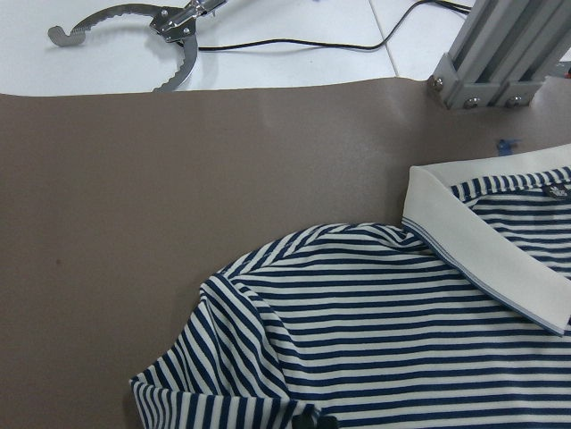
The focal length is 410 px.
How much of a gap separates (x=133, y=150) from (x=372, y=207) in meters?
0.15

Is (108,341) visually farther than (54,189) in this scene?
No

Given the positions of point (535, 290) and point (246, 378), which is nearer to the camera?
point (246, 378)

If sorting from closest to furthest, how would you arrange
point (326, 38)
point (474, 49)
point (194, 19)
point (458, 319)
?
1. point (458, 319)
2. point (474, 49)
3. point (194, 19)
4. point (326, 38)

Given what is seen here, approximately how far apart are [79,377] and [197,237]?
0.289 feet

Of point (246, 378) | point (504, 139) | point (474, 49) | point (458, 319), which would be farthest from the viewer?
point (504, 139)

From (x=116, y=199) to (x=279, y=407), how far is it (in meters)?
0.14

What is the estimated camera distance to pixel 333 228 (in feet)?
0.77

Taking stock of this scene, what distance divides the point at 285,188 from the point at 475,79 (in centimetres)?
14.4

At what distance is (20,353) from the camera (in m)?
0.20

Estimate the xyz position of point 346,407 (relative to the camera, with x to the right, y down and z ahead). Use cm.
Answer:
(2.9, 9.0, 19.7)

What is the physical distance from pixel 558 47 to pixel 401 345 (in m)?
0.20

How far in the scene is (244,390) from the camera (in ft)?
0.62

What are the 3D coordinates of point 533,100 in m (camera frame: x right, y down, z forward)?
(0.181, -0.085, 0.303)

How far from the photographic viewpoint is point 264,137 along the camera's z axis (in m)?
0.27

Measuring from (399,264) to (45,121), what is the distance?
0.756ft

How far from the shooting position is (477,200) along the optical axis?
25.6cm

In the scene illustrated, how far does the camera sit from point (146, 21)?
45.6 cm

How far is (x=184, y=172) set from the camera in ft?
0.82

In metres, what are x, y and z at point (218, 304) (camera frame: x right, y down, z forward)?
(-0.034, 0.043, 0.206)

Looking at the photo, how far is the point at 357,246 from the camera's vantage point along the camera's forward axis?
0.23 meters

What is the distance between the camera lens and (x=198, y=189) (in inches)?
9.69

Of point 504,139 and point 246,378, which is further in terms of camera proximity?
point 504,139
